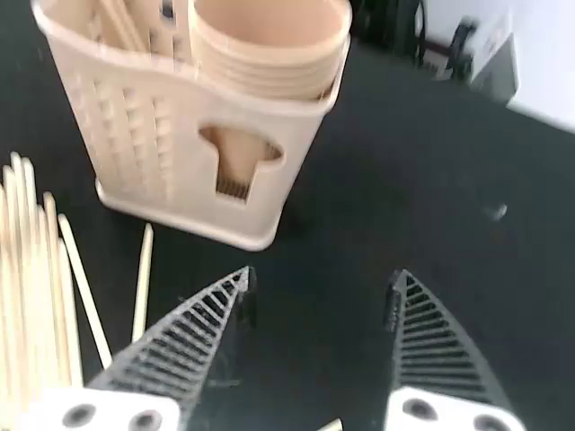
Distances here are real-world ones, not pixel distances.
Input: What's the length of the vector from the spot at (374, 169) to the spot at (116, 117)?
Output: 215 mm.
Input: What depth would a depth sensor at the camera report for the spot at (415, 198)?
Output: 348 mm.
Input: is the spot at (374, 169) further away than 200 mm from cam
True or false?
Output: True.
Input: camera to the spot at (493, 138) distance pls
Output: 399 mm.
